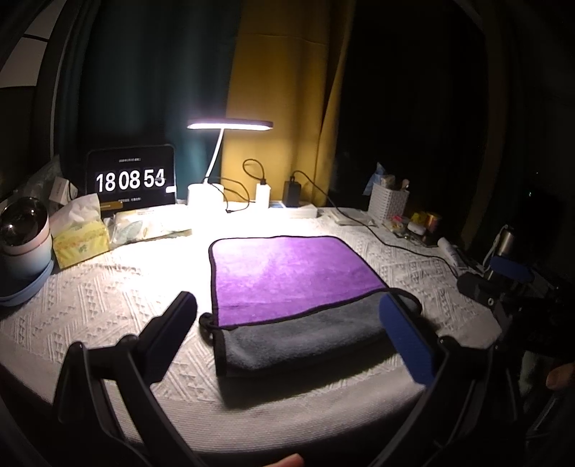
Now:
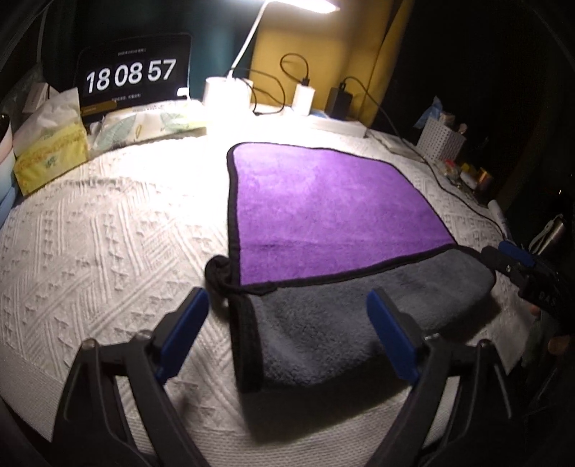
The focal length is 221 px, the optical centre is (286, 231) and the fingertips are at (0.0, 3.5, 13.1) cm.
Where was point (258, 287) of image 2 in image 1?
[228, 327]
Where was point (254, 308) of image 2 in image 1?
[224, 336]
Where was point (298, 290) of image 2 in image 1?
[249, 327]
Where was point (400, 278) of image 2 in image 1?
[321, 318]
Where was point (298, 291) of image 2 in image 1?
[249, 327]
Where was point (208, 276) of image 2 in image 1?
[200, 322]
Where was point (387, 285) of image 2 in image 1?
[310, 323]
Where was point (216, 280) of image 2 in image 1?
[205, 324]
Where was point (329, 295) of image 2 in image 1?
[267, 329]
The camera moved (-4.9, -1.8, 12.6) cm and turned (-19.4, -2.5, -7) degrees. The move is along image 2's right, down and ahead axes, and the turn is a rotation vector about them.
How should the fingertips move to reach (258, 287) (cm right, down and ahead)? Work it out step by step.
In image 1: (228, 327)
Lens distortion: too large to triangulate
Estimated depth ≈ 14.3 cm
Right of the camera = (x - centre x) * depth / focal length = (258 - 286) * 14.3 / 221 = -1.8 cm
Down from the camera = (y - centre y) * depth / focal length = (287 - 231) * 14.3 / 221 = 3.6 cm
From the fingertips = (right, down, depth) - fingertips = (-1.8, 3.6, 14.3) - (0.0, 3.5, 13.1) = (-1.8, 0.1, 1.2) cm
Between the fingers? maybe
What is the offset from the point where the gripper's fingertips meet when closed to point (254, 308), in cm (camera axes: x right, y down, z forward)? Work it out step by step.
In image 1: (224, 336)
Lens distortion: too large to triangulate
Estimated depth ≈ 12.0 cm
Right of the camera ≈ -1.8 cm
Down from the camera ≈ 4.4 cm
From the fingertips = (right, down, depth) - fingertips = (-1.8, 4.4, 12.0) - (0.0, 3.5, 13.1) = (-1.8, 0.9, -1.1) cm
Between the fingers? yes
